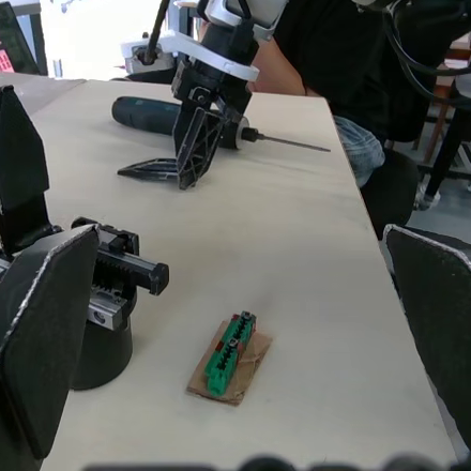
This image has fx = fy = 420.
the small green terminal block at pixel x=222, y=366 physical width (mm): 14
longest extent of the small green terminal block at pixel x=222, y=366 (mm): 48
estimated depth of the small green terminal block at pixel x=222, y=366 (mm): 210
